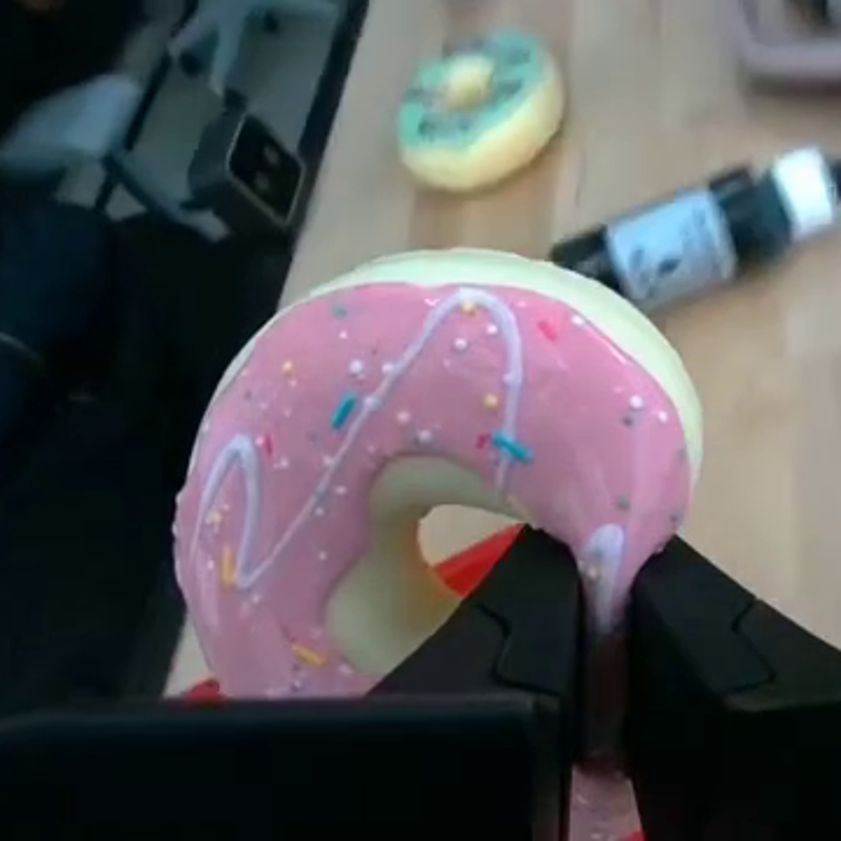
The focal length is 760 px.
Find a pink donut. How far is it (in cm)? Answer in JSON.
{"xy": [459, 381], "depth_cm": 8.9}
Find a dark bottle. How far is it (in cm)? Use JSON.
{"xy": [678, 248], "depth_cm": 25.4}
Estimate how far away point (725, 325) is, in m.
0.27
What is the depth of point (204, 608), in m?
0.10
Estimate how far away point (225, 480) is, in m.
0.10
